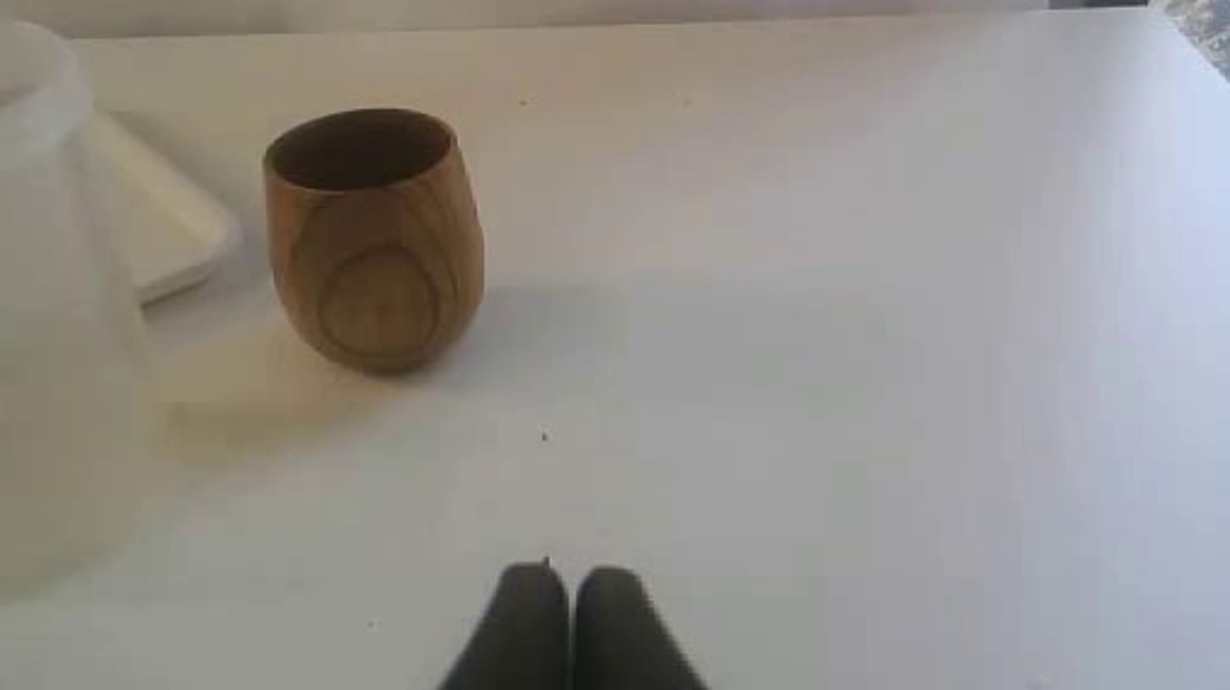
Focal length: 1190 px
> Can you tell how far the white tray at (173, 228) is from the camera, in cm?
roughly 57.7 cm
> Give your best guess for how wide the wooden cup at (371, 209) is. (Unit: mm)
roughly 78 mm
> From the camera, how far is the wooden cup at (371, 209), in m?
roughly 0.413 m
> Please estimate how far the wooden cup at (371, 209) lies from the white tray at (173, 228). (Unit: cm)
roughly 20.3 cm
